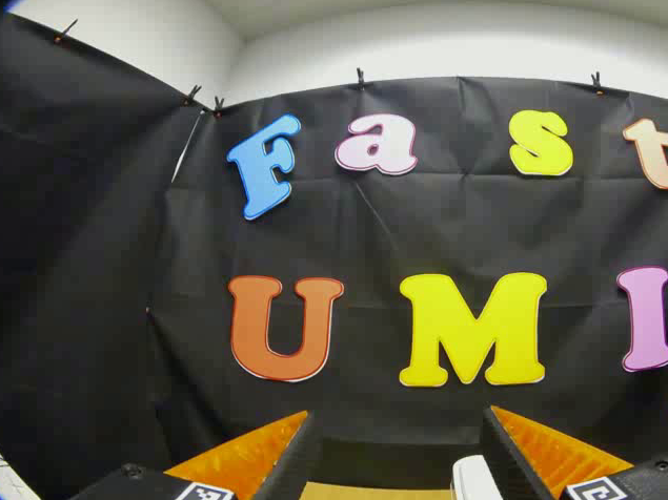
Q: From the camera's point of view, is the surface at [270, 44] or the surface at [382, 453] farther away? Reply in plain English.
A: The surface at [270, 44], I'd say.
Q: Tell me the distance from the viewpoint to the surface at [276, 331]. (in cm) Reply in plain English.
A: Approximately 72 centimeters.
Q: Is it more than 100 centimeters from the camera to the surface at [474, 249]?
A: no
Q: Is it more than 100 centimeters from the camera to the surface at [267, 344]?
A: no
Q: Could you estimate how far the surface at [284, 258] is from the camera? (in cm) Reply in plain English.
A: Close to 80 centimeters.
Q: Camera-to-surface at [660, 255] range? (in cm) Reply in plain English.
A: Roughly 49 centimeters.
